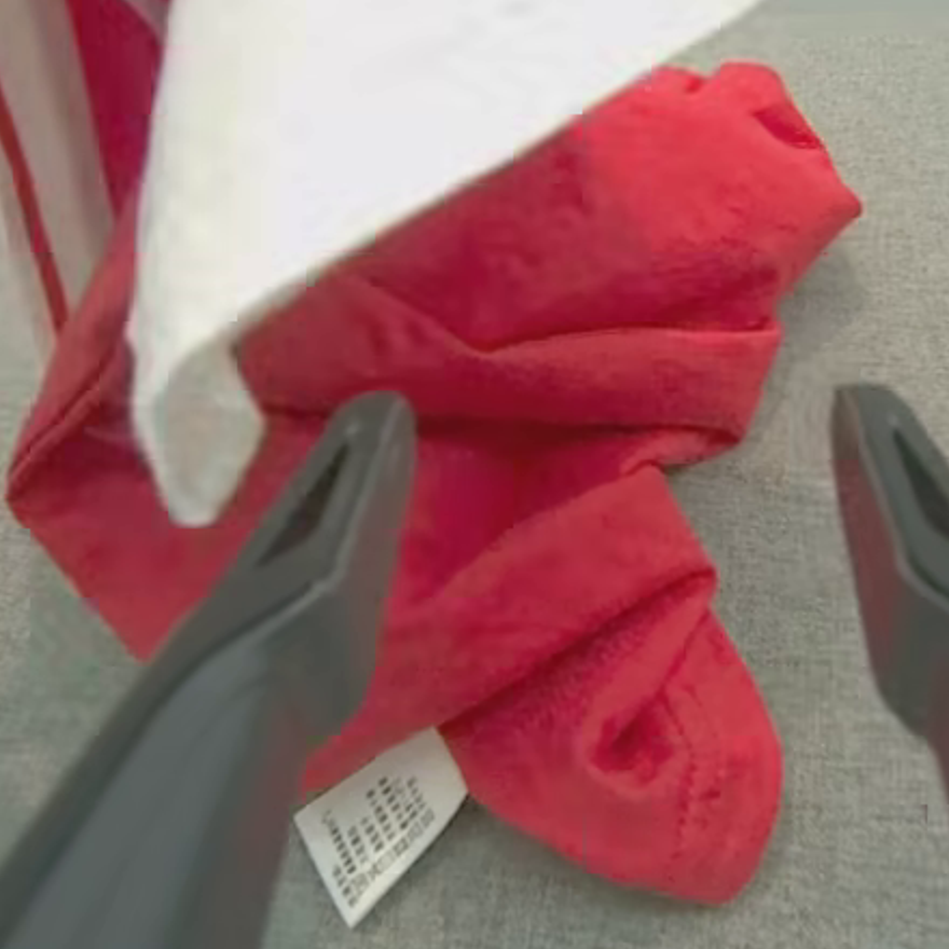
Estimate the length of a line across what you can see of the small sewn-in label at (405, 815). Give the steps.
True size: about 3.0 cm
Opposite edges: (318, 873), (462, 778)
Size in the image = sqrt((462 - 318)^2 + (873 - 778)^2) = 173 px
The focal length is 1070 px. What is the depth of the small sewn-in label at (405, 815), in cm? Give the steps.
Depth = focal length * true size / size in the image = 1070 * 3.0 / 173 = 18.6 cm
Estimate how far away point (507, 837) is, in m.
0.189
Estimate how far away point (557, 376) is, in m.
0.222
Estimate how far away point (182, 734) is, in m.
0.069
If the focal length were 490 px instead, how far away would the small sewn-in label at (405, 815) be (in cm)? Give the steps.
Depth = focal length * true size / size in the image = 490 * 3.0 / 173 = 8.5 cm
